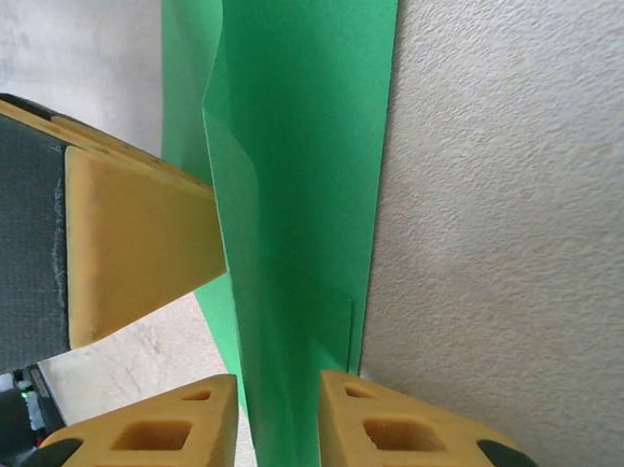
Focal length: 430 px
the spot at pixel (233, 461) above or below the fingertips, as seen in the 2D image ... below
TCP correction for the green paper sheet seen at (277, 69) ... left by 0.1 centimeters, then up by 6.3 centimeters
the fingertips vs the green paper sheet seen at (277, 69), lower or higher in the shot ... lower
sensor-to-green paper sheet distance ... 10.4 centimeters
